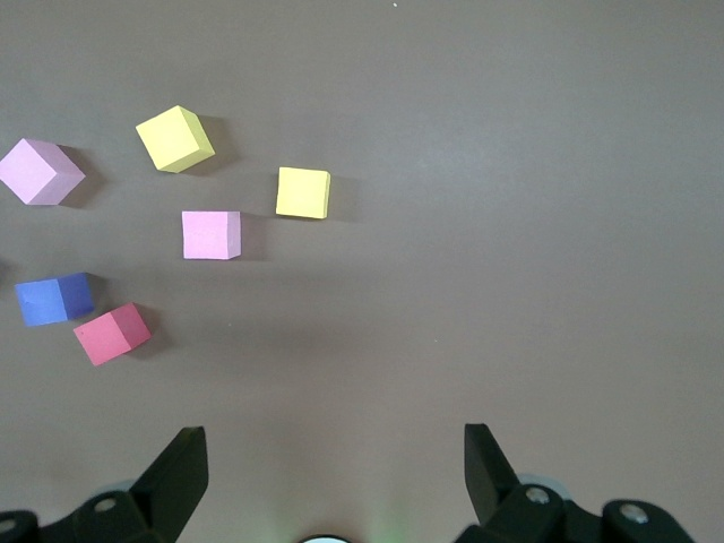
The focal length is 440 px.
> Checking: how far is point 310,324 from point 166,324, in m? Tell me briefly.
In the real scene, point 310,324 and point 166,324 are separated by 0.216 m, point to point.
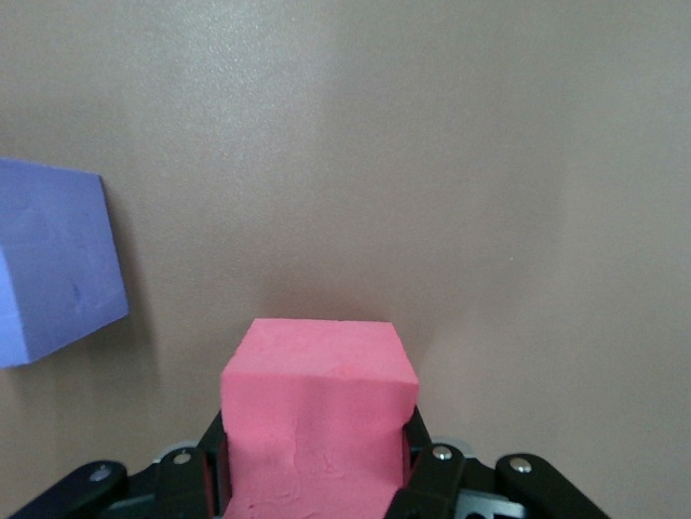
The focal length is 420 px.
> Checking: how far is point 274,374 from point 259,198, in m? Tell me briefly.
In the real scene, point 274,374 and point 259,198 are separated by 0.082 m, point to point.
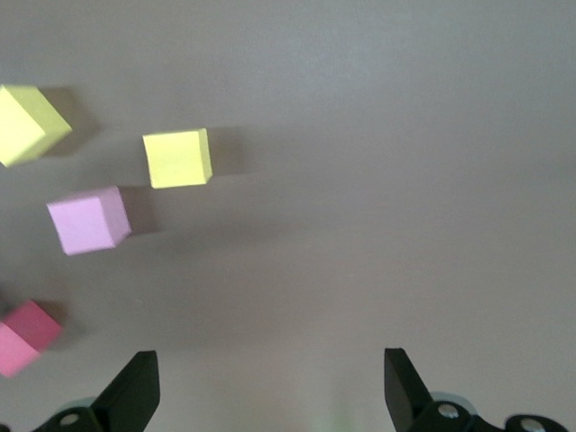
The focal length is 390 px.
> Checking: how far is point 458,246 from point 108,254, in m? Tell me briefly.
In the real scene, point 458,246 and point 108,254 are separated by 0.492 m, point to point.
